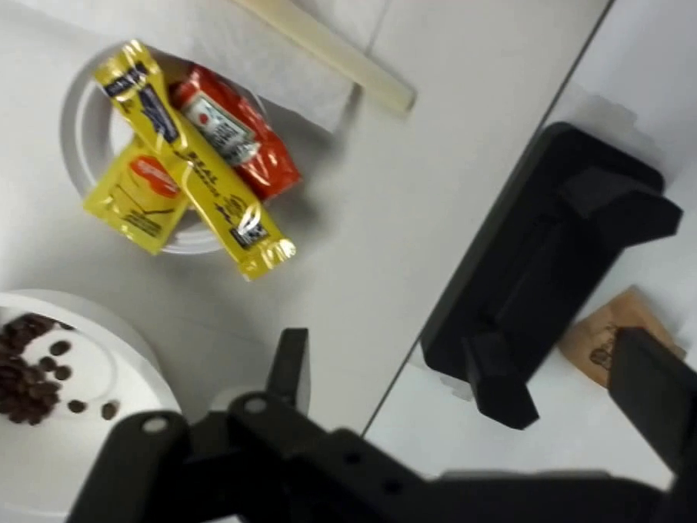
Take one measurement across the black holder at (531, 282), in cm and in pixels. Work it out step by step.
Real size ≈ 13.6 cm
Edges: (459, 379), (628, 152)
Size in pixels = sqrt((628 - 459)^2 + (379 - 152)^2) = 283 px
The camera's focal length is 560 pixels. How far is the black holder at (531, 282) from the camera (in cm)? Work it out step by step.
Distance = focal length * real size / size in pixels = 560 * 13.6 / 283 = 26.9 cm
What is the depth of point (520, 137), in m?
0.260
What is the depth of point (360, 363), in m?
0.316
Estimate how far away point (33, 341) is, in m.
0.304
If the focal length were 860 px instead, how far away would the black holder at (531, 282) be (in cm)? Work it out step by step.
Distance = focal length * real size / size in pixels = 860 * 13.6 / 283 = 41.3 cm
